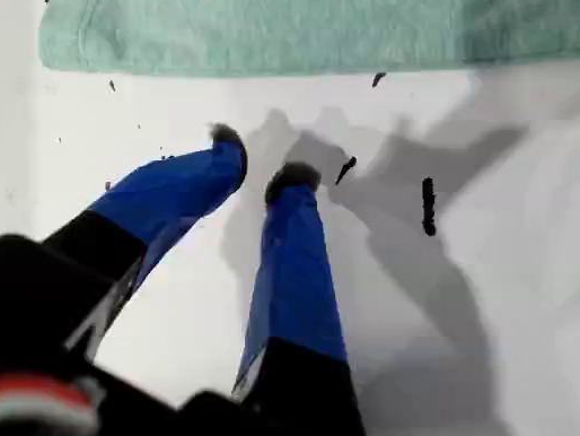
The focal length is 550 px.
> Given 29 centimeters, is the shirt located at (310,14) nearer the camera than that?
Yes.
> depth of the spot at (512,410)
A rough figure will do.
The camera is 0.17 meters from the spot at (512,410).
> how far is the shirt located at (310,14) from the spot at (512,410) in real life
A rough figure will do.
Looks like 0.14 meters.
